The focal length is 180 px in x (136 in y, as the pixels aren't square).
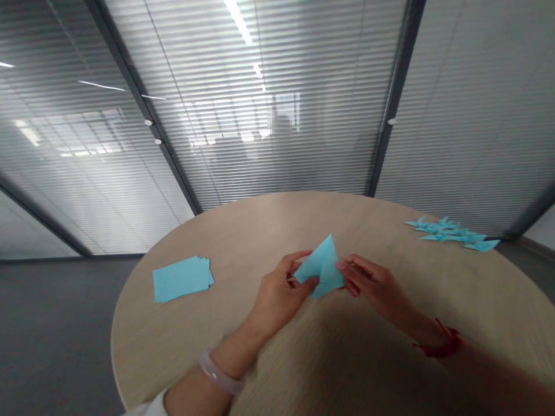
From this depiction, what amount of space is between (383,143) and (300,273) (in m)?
0.990

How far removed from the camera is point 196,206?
3.838 ft

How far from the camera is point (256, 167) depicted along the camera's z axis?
2000 millimetres

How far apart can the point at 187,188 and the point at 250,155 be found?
1.311 meters

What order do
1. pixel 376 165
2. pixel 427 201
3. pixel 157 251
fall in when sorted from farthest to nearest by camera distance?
pixel 427 201 > pixel 376 165 > pixel 157 251

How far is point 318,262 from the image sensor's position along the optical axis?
0.923ft

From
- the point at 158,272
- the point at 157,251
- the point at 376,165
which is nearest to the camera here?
the point at 158,272

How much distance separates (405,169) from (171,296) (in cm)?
123.8

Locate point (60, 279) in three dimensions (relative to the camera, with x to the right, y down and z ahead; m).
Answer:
(-1.446, 0.630, 1.191)

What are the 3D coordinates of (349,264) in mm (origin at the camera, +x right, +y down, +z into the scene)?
(108, 112, 279)

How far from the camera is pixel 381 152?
3.178 feet

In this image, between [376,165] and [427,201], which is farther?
[427,201]

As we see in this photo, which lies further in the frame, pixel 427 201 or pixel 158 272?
pixel 427 201

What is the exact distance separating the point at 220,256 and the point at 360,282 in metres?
0.344

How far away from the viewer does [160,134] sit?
873 millimetres

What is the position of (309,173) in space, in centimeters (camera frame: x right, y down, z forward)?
(30.3, -43.2, 175.7)

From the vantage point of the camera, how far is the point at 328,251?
0.925ft

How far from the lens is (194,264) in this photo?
1.447 feet

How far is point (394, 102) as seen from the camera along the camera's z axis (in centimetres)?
80.7

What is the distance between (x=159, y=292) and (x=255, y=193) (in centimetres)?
158.6

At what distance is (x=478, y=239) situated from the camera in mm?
445

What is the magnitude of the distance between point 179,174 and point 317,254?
3.249ft
